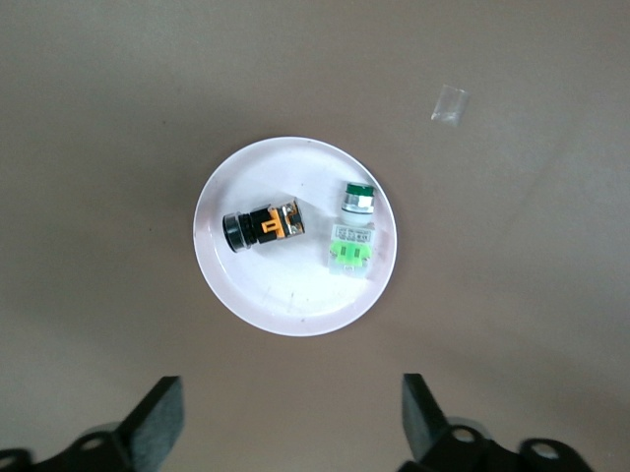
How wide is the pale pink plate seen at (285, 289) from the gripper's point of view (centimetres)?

18.7cm

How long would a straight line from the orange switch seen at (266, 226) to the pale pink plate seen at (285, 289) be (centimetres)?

8.0cm

